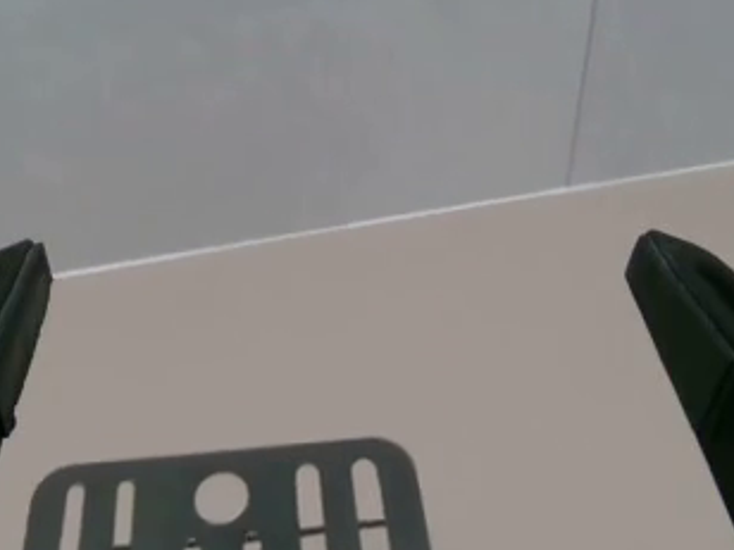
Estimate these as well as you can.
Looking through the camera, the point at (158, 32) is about fifty-four centimetres away.
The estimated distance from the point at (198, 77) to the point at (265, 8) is seven centimetres.
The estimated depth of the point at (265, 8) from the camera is fifty-five centimetres.
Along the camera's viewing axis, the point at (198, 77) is fifty-six centimetres out.
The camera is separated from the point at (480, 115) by sixty-five centimetres.
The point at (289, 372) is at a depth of fifty-five centimetres.
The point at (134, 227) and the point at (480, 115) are twenty-nine centimetres apart.
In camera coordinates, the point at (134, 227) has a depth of sixty-two centimetres.
